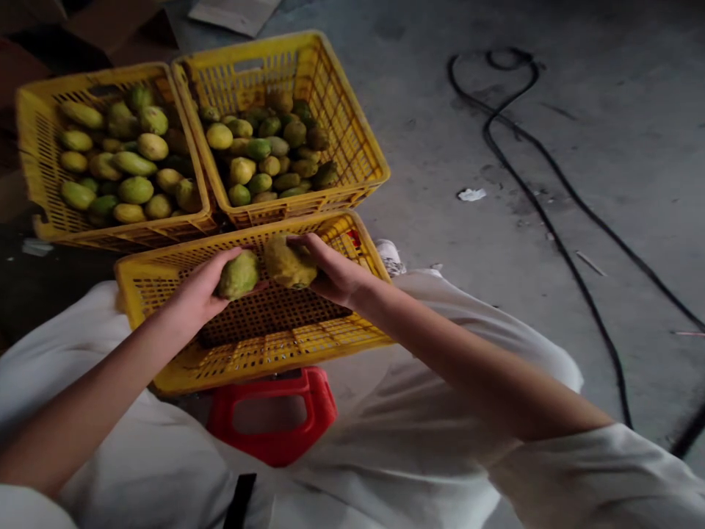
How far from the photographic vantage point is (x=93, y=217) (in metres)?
0.388

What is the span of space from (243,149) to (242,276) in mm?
500

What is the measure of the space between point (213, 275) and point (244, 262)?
0.139 ft

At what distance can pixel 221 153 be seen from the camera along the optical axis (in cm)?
55.9

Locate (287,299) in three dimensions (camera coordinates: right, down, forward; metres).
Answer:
(-0.182, 0.134, 0.640)

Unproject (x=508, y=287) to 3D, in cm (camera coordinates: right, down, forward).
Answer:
(43.0, 9.3, 90.2)

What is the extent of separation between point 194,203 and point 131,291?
0.898 ft

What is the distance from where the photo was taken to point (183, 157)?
1.452ft

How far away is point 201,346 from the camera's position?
0.537 m

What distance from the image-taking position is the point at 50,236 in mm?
276

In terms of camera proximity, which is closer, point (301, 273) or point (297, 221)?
point (301, 273)

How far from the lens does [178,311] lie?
0.593 feet

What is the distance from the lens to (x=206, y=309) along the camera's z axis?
8.03 inches

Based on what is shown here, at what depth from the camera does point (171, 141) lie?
41.7cm

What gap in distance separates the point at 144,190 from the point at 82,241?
20.0 cm

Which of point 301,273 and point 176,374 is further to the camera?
point 176,374

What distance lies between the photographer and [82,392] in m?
0.129

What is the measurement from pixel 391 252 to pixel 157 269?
61.5 cm

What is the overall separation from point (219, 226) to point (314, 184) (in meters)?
0.322

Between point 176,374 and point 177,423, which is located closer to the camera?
point 177,423

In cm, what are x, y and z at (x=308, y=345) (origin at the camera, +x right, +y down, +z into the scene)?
(-8.9, 22.4, 47.3)
